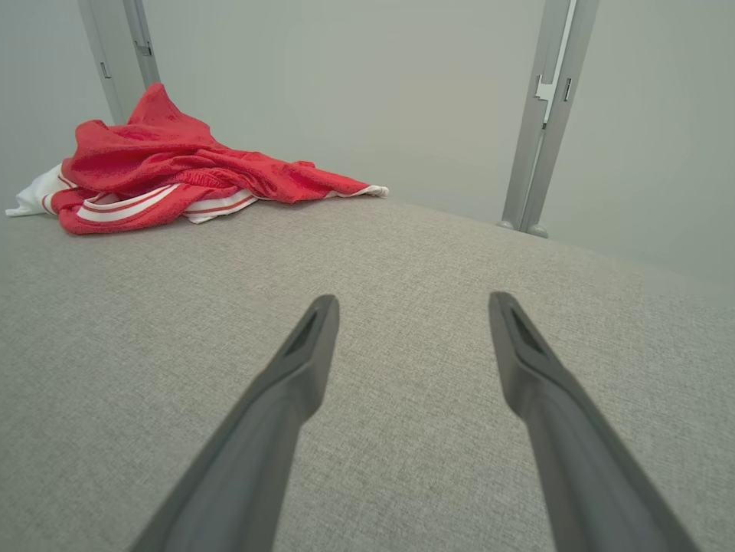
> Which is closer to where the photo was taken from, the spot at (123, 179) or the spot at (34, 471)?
Should be the spot at (34, 471).
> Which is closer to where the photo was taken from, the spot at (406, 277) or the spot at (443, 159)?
Should be the spot at (406, 277).
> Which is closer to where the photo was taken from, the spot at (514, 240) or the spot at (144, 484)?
Should be the spot at (144, 484).
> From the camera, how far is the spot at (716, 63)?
0.476 m.
